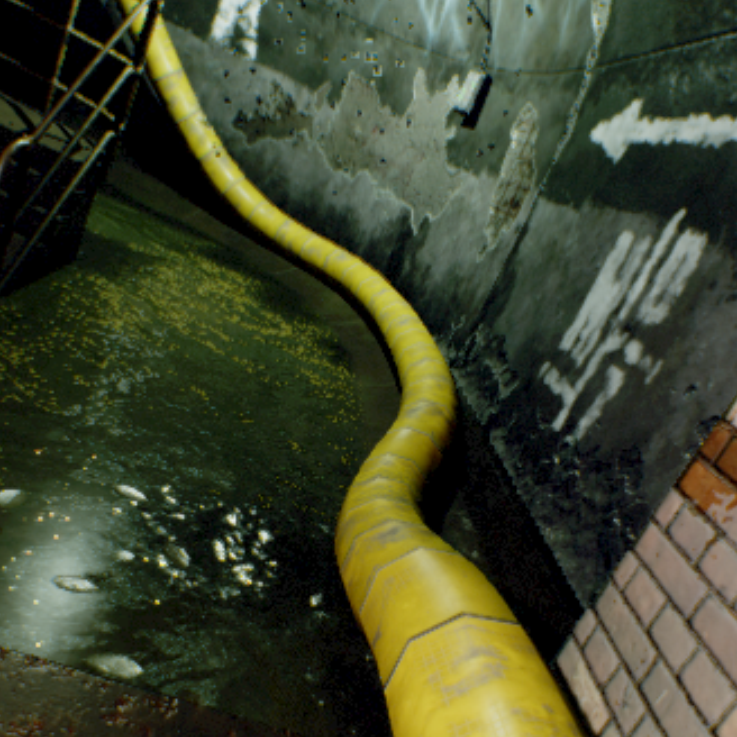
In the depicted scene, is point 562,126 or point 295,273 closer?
point 562,126

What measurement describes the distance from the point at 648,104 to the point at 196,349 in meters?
3.76

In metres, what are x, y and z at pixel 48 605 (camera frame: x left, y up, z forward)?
(1.21, -0.91, 2.65)

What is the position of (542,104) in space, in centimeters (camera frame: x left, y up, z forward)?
(-155, 225, 675)

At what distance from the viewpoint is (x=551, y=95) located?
6587mm

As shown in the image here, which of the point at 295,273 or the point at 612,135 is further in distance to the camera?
the point at 295,273

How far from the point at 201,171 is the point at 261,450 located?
20.2ft

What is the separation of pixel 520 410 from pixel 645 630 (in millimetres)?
3082

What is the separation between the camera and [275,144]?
1004cm

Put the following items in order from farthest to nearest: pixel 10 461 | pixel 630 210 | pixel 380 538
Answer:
pixel 630 210, pixel 10 461, pixel 380 538

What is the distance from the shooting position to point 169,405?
4.84 m

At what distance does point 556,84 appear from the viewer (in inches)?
257

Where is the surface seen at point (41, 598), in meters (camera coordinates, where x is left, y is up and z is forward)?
(1.24, -0.89, 2.67)

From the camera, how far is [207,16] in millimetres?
9916

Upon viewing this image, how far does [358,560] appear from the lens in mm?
2443

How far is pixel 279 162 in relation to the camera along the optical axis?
1003cm

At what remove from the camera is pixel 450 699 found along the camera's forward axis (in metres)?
1.43

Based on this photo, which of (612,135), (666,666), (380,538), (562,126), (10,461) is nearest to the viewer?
(666,666)

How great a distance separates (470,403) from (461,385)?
0.42m

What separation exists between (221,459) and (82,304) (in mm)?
2239

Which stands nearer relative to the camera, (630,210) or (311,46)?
(630,210)

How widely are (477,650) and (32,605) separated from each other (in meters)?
1.87

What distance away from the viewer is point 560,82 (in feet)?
21.1
